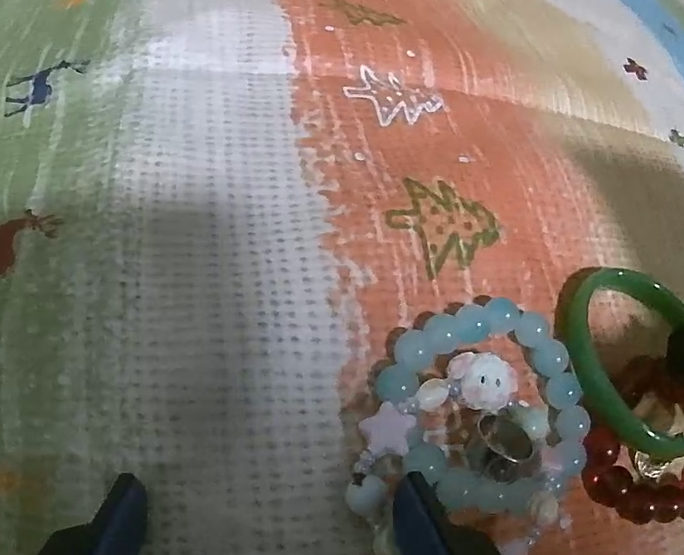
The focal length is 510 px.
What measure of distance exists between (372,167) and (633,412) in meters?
0.12

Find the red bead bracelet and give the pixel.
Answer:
(667,477)

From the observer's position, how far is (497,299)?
16.1cm

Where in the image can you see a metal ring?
(506, 444)

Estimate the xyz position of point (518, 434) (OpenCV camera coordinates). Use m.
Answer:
(0.052, 0.043, 0.137)

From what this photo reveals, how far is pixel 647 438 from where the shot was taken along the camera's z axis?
0.14m

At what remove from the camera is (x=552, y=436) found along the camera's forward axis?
14.2 cm

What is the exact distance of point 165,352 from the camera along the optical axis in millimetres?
129

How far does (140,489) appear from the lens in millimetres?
103

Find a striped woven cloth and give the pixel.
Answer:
[228, 328]

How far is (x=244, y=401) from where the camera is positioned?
127mm

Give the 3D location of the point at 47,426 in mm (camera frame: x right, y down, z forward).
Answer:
(-75, 36, 111)

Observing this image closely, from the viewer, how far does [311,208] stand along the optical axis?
164 mm

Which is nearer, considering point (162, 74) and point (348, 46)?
point (162, 74)

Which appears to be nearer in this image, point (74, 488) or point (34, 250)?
point (74, 488)

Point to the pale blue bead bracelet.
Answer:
(477, 402)

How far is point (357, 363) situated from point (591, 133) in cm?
18.2

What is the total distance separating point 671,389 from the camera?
163 millimetres

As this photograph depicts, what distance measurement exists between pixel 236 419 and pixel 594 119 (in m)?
0.23

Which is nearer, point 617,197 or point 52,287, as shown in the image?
point 52,287

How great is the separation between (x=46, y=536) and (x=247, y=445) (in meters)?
0.06
